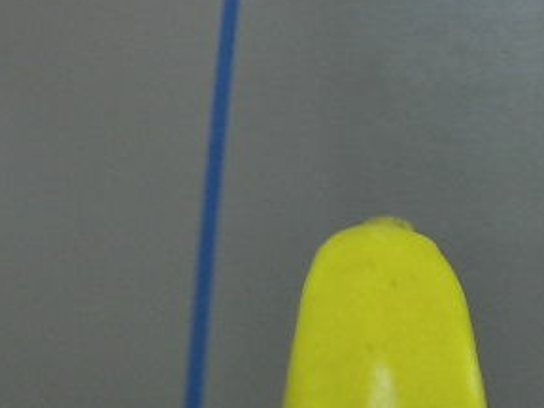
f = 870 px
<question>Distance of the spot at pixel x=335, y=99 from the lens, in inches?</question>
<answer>Depth: 19.6 inches.</answer>
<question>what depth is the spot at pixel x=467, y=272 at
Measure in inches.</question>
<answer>I'd estimate 18.2 inches.</answer>
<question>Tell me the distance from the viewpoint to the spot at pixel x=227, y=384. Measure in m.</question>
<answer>I'd estimate 0.478 metres.</answer>
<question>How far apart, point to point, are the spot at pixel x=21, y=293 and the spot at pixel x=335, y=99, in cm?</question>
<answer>I'd say 21.1 centimetres.</answer>
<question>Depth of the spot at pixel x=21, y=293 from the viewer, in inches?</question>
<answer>20.2 inches.</answer>
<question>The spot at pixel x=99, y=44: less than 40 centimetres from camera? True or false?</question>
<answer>False.</answer>
